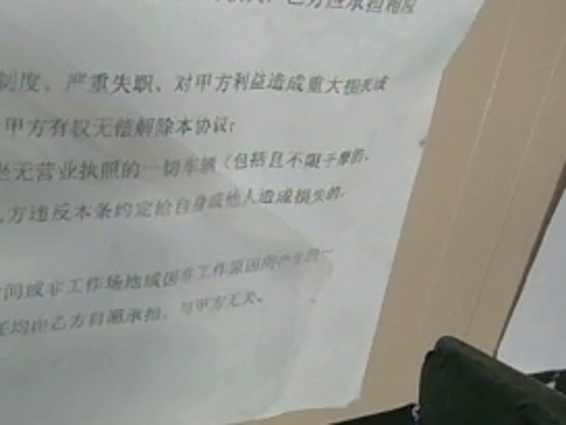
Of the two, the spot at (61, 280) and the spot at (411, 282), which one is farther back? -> The more distant is the spot at (411, 282).
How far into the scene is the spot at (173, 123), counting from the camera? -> Around 0.176m.
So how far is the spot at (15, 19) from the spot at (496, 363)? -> ~0.095m
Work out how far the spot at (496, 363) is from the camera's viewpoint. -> Close to 0.129m.
